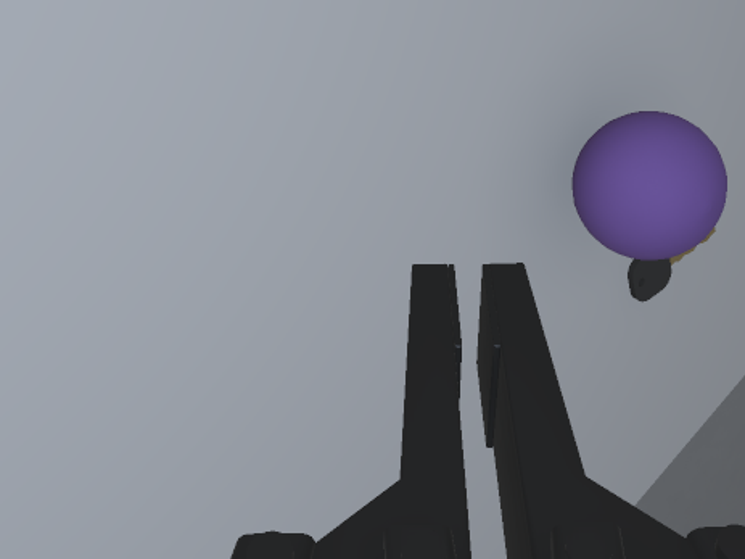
[request] side-to-side offset of the ball at pixel (649, 186) from fingertips
A. 77 mm to the left
B. 77 mm to the right
[reply] B. 77 mm to the right
[request] Say how far the tool tip is from the key at pixel (652, 274).
A. 69 mm
B. 136 mm
C. 267 mm
[reply] C. 267 mm
[request] lateral offset of the spot at pixel (24, 305) from the gripper fingers?
A. 116 mm to the right
B. 116 mm to the left
[reply] B. 116 mm to the left
[request] how far do the fingers have to go forward to get to the ball at pixel (649, 186)
A. 42 mm
B. 96 mm
C. 64 mm
D. 144 mm
[reply] D. 144 mm
[request] what's the forward distance to the spot at pixel (24, 305) from the fingertips along the approach axis
A. 58 mm
B. 81 mm
C. 41 mm
[reply] B. 81 mm
[request] gripper pushed 60 mm where it points... still short of the spot at pixel (303, 290)?
A. Yes
B. No
[reply] A. Yes
[request] Right or left: which way to slide the gripper toward the spot at pixel (303, 290)?
A. right
B. left
[reply] B. left
